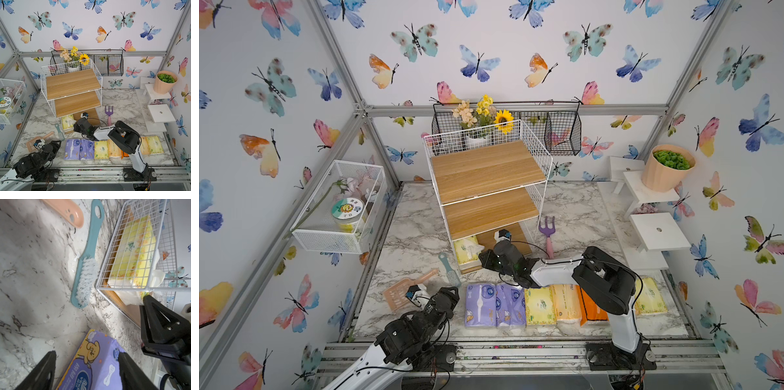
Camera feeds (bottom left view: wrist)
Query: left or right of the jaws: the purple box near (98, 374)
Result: For alignment with the purple box near (98, 374), the direction of travel is right.
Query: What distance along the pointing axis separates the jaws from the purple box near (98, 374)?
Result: Measured along the approach axis, the fingertips are short of the purple box near (98, 374) by 7 mm.
